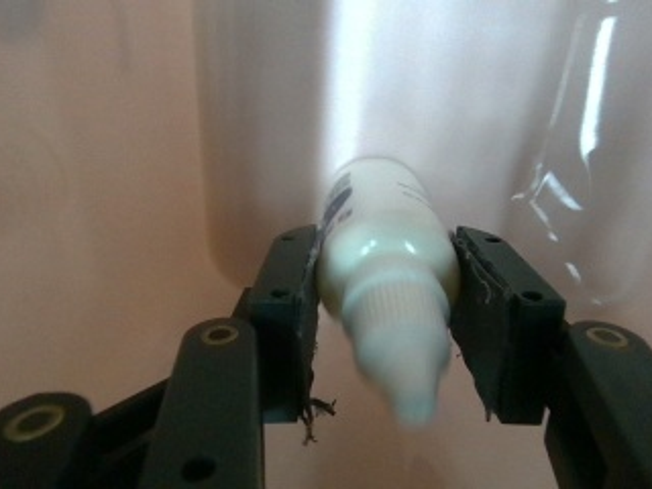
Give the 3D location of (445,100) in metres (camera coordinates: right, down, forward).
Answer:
(0.033, -0.040, 0.123)

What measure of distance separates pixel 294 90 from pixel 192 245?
0.059 metres

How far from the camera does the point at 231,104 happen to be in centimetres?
12.9

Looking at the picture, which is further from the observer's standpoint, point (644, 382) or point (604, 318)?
point (604, 318)

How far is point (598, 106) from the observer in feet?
0.391

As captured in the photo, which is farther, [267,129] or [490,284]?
[267,129]

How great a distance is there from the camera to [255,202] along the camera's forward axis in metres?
0.142

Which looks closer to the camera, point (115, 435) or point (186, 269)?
point (115, 435)

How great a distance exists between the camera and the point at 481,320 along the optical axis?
0.268 feet

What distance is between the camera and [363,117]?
0.127 meters

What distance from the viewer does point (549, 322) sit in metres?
0.071

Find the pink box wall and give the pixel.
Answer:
(64, 153)

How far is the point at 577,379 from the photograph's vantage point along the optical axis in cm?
6.2

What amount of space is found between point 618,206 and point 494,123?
48mm

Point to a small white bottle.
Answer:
(382, 267)

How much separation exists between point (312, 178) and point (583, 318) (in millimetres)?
105

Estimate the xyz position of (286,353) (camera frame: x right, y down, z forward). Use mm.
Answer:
(-7, 19, 76)

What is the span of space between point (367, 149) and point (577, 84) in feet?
0.196

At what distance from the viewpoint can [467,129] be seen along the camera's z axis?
0.412 ft
